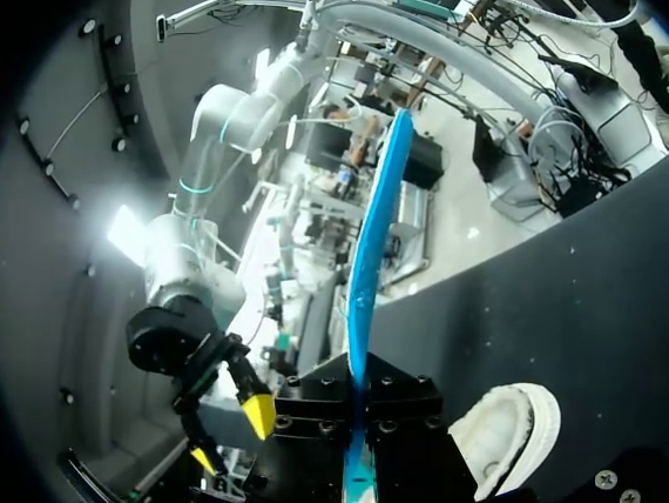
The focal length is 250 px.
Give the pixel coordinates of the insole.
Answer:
(373,261)

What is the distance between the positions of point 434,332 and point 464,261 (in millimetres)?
1242

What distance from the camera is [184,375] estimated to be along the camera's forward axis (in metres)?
0.20

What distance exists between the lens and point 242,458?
291.1 cm

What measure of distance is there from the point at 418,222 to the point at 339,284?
958mm

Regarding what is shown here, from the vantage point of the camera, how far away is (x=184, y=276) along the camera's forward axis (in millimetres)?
259

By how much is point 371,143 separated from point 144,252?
92.32 inches

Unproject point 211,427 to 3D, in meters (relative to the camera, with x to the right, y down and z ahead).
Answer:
(-0.988, 1.304, 1.376)

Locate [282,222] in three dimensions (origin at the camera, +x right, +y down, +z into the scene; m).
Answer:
(-0.320, -0.177, 1.494)

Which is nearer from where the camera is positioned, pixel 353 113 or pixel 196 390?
pixel 196 390

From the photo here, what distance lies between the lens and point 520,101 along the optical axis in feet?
1.87

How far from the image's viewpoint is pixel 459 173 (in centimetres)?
173.1

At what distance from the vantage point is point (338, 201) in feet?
7.35

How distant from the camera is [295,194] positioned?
6.378ft

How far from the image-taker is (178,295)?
240mm

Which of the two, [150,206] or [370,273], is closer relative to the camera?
[370,273]

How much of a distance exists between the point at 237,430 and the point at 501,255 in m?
1.99

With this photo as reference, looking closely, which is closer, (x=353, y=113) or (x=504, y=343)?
(x=504, y=343)
